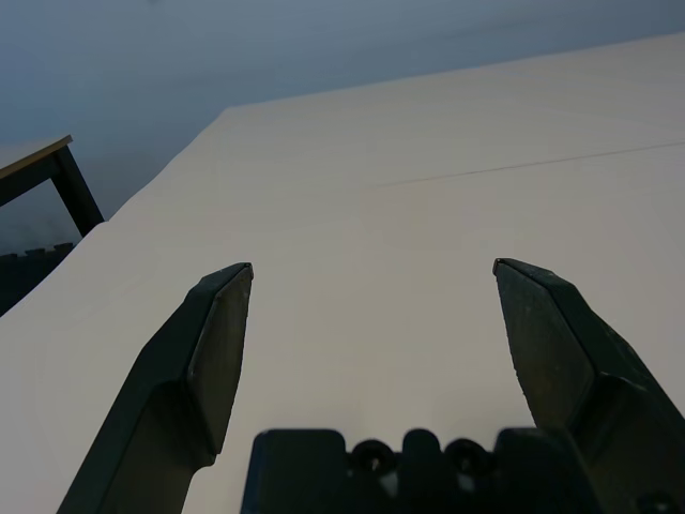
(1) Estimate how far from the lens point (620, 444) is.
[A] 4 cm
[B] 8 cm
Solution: B
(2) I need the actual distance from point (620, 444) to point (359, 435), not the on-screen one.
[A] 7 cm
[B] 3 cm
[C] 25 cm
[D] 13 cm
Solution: D
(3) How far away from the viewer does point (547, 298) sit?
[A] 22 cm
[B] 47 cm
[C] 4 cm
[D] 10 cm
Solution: D
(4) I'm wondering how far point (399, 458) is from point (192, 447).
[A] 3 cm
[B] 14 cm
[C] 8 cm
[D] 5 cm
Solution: D
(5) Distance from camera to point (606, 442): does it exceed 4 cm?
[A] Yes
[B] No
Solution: A
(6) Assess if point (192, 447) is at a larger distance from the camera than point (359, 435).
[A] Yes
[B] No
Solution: B
